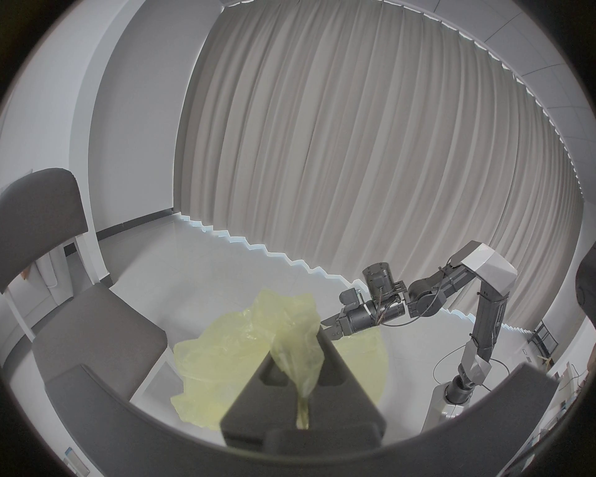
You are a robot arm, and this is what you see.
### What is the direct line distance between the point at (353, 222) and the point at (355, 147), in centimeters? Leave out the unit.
57.8

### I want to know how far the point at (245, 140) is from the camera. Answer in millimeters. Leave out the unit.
1236

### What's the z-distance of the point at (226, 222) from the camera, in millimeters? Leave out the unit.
1610

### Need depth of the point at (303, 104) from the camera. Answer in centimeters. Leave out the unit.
101.9

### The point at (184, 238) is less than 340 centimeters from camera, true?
Yes

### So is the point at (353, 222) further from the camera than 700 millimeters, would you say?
Yes

